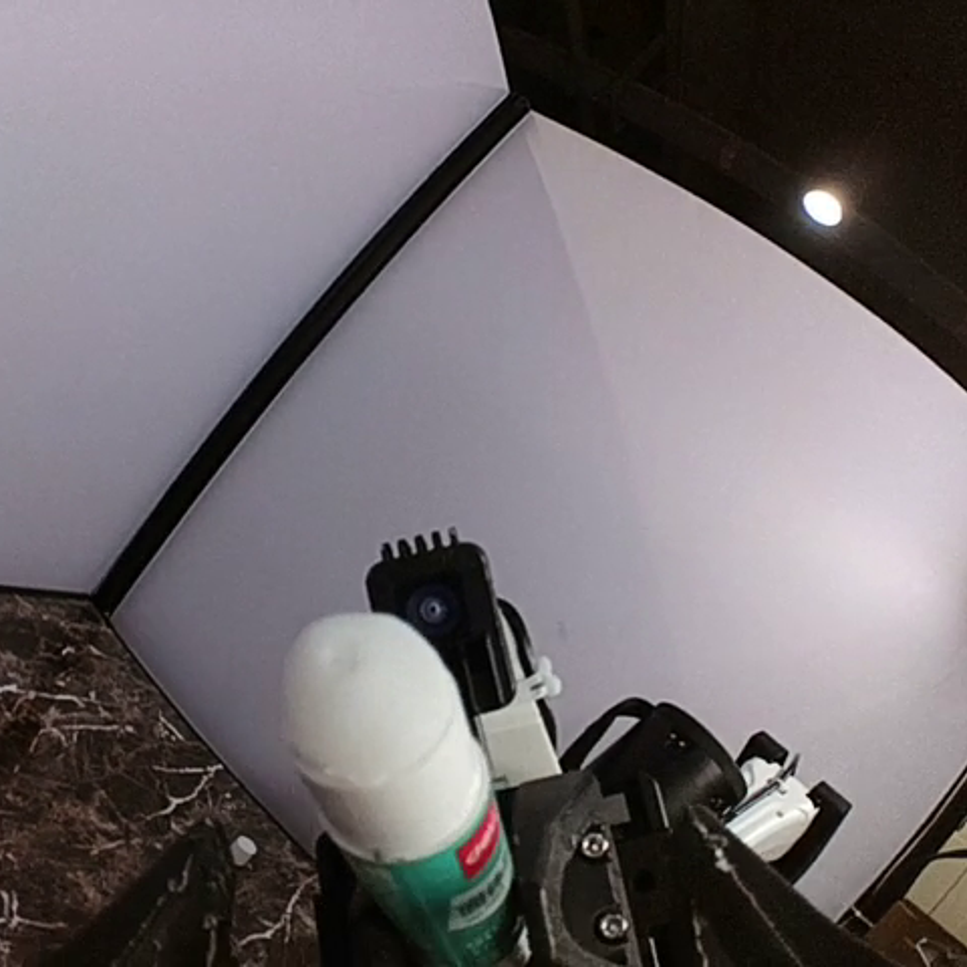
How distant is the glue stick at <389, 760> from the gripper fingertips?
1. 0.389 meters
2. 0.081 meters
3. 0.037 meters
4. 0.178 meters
3.

